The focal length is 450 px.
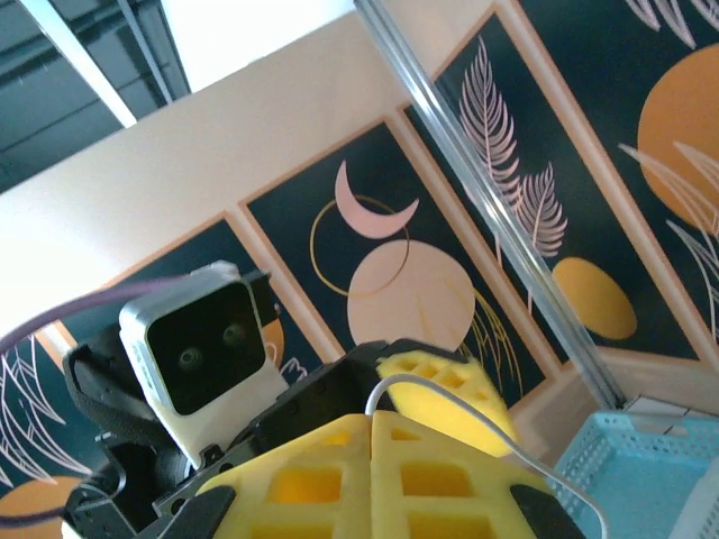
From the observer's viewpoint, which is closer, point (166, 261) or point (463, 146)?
point (166, 261)

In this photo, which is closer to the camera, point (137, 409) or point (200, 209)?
point (137, 409)

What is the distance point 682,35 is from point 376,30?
52.7 centimetres

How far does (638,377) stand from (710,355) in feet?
0.62

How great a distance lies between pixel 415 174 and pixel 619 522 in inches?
25.77

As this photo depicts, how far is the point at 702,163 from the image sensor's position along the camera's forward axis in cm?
50.0

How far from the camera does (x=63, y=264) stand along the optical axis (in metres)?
0.70

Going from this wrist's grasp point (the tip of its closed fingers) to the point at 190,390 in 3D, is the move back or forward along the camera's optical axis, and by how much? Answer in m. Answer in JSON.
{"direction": "forward", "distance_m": 0.070}

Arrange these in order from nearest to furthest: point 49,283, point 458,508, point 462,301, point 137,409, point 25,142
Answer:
point 458,508, point 137,409, point 49,283, point 462,301, point 25,142

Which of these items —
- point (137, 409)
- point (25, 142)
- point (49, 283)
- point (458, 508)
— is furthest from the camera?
point (25, 142)

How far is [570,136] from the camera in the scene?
0.64m

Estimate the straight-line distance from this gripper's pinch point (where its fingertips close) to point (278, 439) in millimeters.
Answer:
100

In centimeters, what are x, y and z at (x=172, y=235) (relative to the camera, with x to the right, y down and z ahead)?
(-31.4, -6.6, 74.5)

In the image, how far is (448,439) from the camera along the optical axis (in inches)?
3.03

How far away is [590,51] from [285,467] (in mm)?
626

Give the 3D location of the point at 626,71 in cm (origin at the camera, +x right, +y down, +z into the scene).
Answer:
(31.1, -23.6, 51.1)

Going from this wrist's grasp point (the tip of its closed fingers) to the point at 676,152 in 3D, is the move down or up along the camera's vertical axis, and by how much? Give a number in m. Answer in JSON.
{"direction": "up", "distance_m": 0.178}

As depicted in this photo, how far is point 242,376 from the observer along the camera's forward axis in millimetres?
179

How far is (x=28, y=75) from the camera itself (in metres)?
2.20

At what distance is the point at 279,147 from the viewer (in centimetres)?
79.2

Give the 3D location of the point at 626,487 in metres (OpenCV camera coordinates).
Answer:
(0.418, 0.334, 0.687)

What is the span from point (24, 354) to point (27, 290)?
10.0 centimetres

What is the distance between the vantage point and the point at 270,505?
61 mm

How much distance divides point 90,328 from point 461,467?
0.79m

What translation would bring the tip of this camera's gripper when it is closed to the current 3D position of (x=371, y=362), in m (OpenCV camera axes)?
(0.003, 0.005, 0.104)

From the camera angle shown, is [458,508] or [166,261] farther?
[166,261]

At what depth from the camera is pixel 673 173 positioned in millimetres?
537
